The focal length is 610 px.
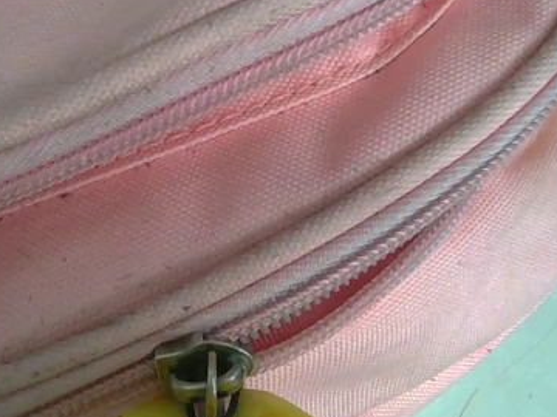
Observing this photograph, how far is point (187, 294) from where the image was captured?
3.32 inches

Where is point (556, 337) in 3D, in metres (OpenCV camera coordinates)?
(0.126, 0.059, 0.296)

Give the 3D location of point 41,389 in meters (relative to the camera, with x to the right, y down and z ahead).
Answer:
(-0.033, 0.026, 0.082)

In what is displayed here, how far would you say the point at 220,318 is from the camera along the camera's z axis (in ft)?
0.284

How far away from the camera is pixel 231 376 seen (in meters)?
0.083

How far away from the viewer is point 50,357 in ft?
0.267

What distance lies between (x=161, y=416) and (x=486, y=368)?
228mm

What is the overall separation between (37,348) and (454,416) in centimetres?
22.8

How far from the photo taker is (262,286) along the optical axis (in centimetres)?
8.8

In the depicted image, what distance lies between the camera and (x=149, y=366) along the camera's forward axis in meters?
0.086

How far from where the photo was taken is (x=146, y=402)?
8.6cm

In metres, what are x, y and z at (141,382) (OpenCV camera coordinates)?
(-0.020, 0.025, 0.087)

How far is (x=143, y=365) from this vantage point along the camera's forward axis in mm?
86

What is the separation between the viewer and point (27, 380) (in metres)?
0.081

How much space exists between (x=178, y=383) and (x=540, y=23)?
0.079 meters
